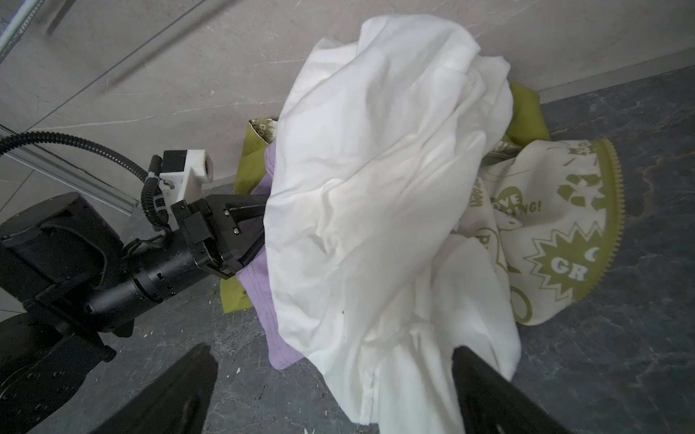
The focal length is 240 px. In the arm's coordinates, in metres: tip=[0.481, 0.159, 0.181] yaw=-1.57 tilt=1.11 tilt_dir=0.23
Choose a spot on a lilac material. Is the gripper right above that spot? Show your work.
Lilac material: pixel (283, 356)
Where the gripper would land: (383, 368)
Gap right in the image ~ -0.117 m
Gap up in the image ~ 0.017 m
Image right, in the arm's axes = (cos(yaw), sin(yaw)) = (cos(-1.57), sin(-1.57)) = (0.001, -1.000)
Image up, in the arm's axes = (-sin(yaw), cos(yaw)) = (1.000, 0.001)
Move = gap right * image right + gap up * image up = -0.117 * (0.001, -1.000) + 0.017 * (1.000, 0.001) = (0.017, 0.117) m
Goal = tip + move = (0.481, 0.159) + (0.017, 0.117) = (0.498, 0.276) m
Distance to move = sqrt(0.017**2 + 0.117**2) = 0.118 m
Lined up (within 0.02 m)? 0.118 >= 0.02, so no
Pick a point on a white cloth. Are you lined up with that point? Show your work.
White cloth: pixel (389, 291)
Where the gripper would land: (383, 368)
Gap right in the image ~ 0.012 m
Gap up in the image ~ 0.042 m
Image right, in the arm's axes = (cos(yaw), sin(yaw)) = (cos(-1.57), sin(-1.57)) = (0.001, -1.000)
Image up, in the arm's axes = (-sin(yaw), cos(yaw)) = (1.000, 0.001)
Move = gap right * image right + gap up * image up = 0.012 * (0.001, -1.000) + 0.042 * (1.000, 0.001) = (0.042, -0.012) m
Goal = tip + move = (0.481, 0.159) + (0.042, -0.012) = (0.523, 0.147) m
Distance to move = sqrt(0.042**2 + (-0.012)**2) = 0.044 m
Lined up (within 0.02 m)? 0.044 >= 0.02, so no
